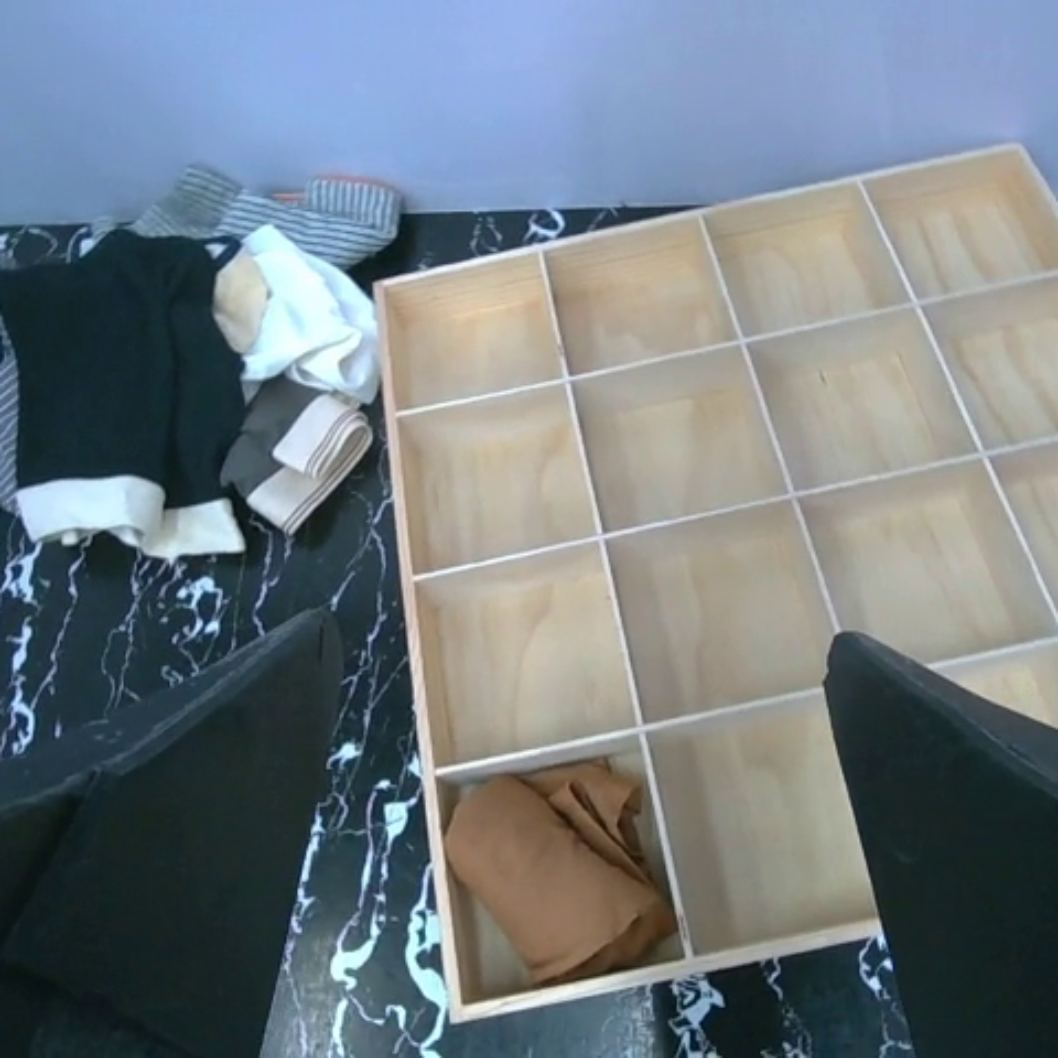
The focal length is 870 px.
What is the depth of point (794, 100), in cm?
55.9
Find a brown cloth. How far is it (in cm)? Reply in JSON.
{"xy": [543, 843], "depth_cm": 42.0}
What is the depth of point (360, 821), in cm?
47.8
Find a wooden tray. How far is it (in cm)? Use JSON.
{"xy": [699, 441], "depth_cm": 54.7}
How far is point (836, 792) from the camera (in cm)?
45.1
